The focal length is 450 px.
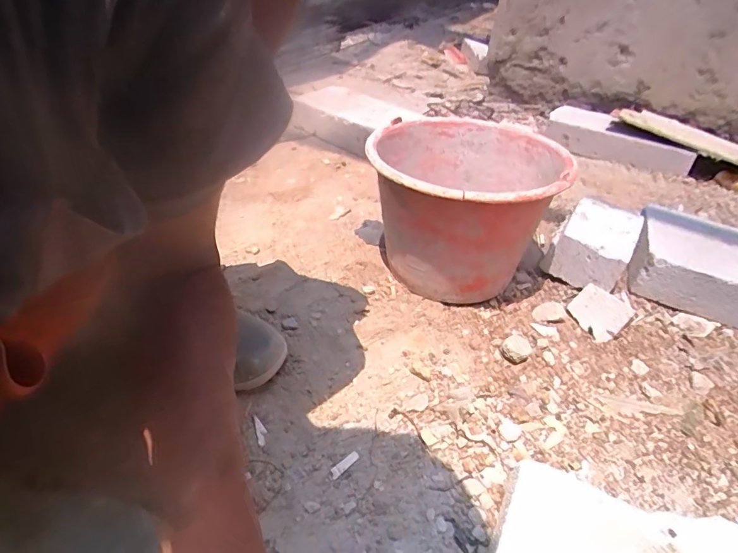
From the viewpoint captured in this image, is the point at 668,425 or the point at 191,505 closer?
the point at 191,505

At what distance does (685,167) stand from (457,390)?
90.3 cm

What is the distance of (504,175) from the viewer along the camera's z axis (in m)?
0.713

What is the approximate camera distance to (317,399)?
523mm

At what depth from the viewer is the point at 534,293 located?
697 mm

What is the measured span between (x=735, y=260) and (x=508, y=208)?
399 mm

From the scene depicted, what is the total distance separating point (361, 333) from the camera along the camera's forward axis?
0.599 m

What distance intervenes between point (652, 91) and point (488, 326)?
1.093 metres

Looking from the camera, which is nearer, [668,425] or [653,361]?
[668,425]

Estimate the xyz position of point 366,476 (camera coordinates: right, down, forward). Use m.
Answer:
(-0.002, 0.206, 0.463)

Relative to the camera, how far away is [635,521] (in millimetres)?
374

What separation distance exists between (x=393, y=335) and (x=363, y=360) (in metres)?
0.060

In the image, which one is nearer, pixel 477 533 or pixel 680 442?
pixel 477 533

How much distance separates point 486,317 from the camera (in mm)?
646

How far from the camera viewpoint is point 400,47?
1.885 m

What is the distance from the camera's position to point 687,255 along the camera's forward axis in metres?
0.670

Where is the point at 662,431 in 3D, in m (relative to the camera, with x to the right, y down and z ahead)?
(0.337, 0.178, 0.516)

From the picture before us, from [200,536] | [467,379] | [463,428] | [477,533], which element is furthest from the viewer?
[467,379]

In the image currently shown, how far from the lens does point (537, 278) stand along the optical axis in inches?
28.34

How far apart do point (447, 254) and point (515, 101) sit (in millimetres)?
1043

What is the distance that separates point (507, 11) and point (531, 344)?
106.3 cm

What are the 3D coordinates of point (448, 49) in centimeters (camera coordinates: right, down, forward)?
(32.8, -93.2, 184.7)

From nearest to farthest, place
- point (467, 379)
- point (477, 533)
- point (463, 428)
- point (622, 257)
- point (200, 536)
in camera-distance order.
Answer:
point (200, 536)
point (477, 533)
point (463, 428)
point (467, 379)
point (622, 257)
